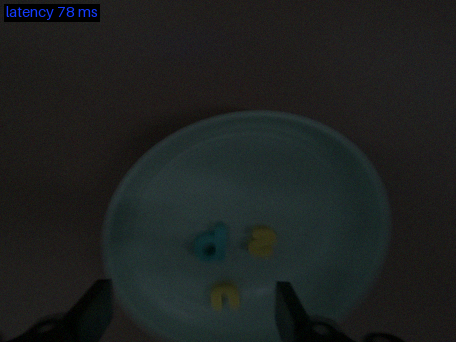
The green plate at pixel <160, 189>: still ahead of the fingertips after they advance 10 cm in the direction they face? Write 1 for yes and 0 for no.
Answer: 0
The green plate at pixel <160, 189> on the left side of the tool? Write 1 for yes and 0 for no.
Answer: 1
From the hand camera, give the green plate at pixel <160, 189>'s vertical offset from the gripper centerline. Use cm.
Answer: Moving 5.0 cm up aligns it.
